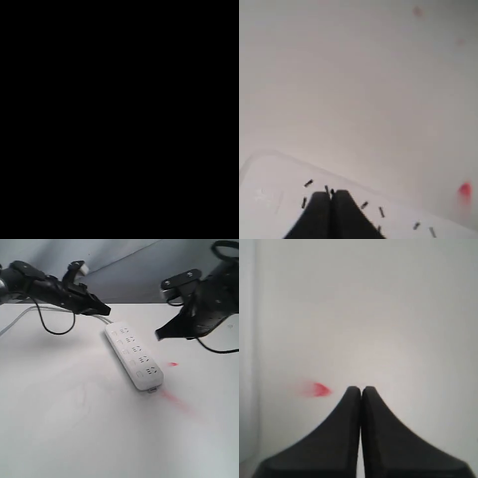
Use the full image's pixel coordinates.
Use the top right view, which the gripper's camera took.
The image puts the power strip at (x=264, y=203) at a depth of 21.1 centimetres.
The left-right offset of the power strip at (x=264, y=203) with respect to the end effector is 4.3 centimetres left.
